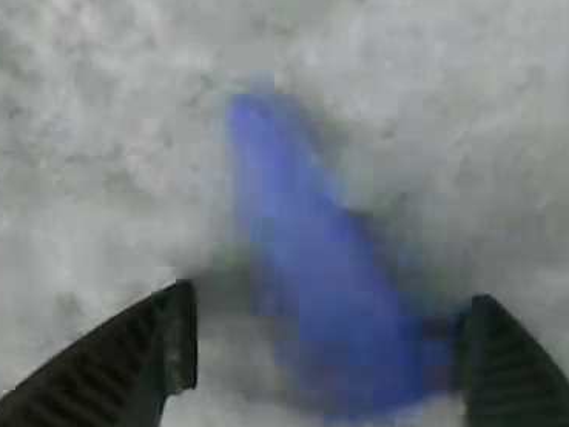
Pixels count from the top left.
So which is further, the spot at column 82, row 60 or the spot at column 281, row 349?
spot at column 281, row 349
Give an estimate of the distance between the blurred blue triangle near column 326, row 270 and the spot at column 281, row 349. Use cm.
1.8
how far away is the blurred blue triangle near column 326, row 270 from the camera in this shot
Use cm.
11.6
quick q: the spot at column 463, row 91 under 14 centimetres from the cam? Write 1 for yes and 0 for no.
1
